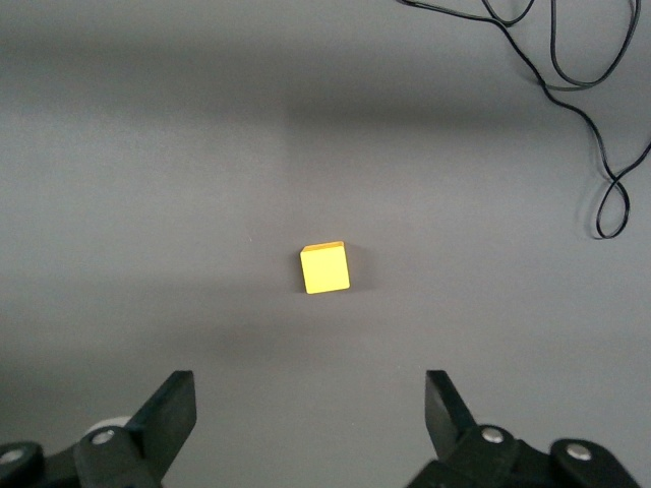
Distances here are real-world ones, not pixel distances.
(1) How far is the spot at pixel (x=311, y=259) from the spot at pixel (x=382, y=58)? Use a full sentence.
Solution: Going straight from the spot at pixel (x=311, y=259) to the spot at pixel (x=382, y=58) covers 255 millimeters.
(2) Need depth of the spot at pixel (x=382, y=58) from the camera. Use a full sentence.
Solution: The range from the camera to the spot at pixel (x=382, y=58) is 468 millimeters.
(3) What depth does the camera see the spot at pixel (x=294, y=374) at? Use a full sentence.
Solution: Judging by eye, the spot at pixel (x=294, y=374) is 522 millimeters from the camera.
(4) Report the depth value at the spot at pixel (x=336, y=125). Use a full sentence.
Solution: The z-distance from the camera to the spot at pixel (x=336, y=125) is 479 millimeters.
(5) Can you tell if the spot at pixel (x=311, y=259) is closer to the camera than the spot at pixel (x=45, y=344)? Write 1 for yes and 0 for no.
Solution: 1
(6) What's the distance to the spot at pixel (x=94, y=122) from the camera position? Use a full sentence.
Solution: The photo places the spot at pixel (x=94, y=122) at a depth of 485 millimeters.
